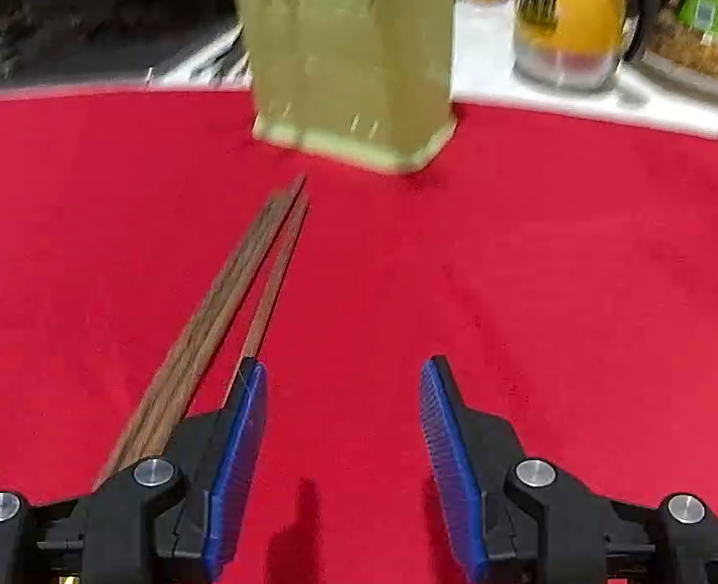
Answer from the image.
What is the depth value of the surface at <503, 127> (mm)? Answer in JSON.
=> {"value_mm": 367}
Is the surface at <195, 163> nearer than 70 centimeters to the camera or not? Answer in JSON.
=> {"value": true}
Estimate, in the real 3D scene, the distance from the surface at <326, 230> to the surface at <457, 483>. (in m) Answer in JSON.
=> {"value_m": 0.218}
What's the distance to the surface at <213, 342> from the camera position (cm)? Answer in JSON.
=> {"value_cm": 22.9}
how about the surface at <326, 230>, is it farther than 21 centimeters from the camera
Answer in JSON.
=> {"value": true}
